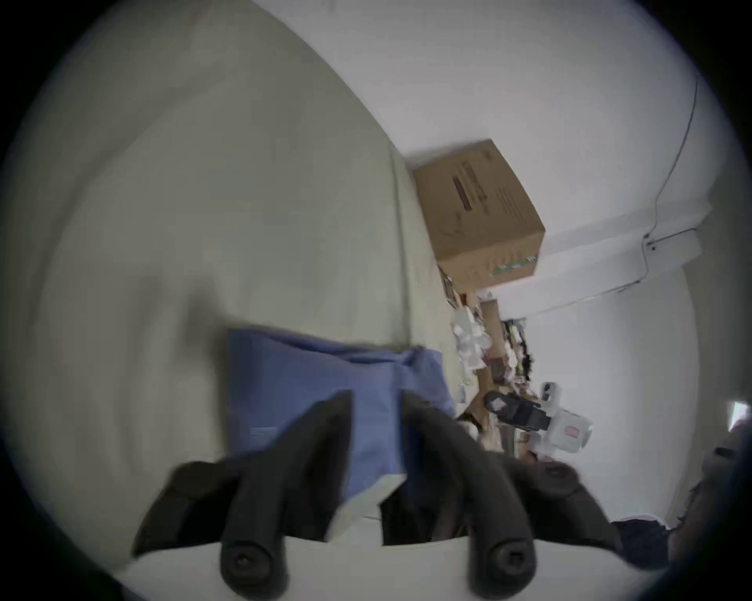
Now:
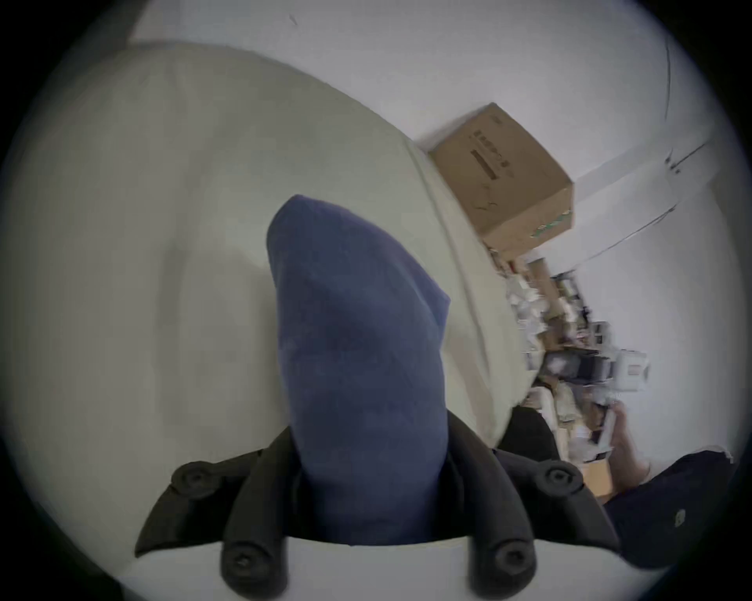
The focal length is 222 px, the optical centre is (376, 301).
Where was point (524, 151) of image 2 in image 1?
[505, 191]
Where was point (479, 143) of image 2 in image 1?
[464, 173]
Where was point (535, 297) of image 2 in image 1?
[480, 333]
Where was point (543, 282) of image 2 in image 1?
[492, 323]
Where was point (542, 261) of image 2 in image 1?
[495, 302]
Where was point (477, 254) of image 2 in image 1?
[430, 275]
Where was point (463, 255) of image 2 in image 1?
[415, 269]
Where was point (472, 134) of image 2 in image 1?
[459, 162]
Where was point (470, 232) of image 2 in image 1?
[429, 253]
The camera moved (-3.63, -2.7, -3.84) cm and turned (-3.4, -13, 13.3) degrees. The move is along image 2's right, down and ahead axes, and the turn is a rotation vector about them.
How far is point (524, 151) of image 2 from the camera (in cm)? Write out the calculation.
In image 1: (505, 191)
Lens distortion: too large to triangulate
Estimated depth ≈ 69.3 cm
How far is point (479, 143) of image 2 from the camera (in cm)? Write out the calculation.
In image 1: (464, 173)
Lens distortion: too large to triangulate
Estimated depth ≈ 84.6 cm
